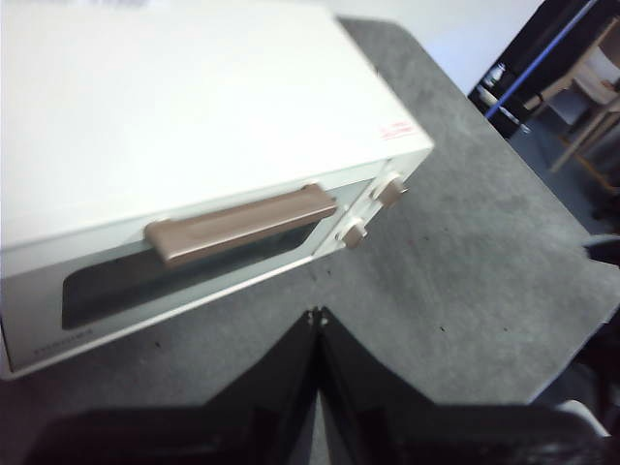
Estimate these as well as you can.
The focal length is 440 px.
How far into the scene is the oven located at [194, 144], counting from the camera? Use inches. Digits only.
11

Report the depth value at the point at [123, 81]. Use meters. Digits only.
0.29

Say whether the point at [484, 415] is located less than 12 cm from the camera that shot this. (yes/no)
yes

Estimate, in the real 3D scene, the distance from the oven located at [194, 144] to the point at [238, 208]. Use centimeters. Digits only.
5

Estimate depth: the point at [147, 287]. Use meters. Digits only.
0.33

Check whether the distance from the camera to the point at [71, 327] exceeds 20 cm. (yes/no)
yes

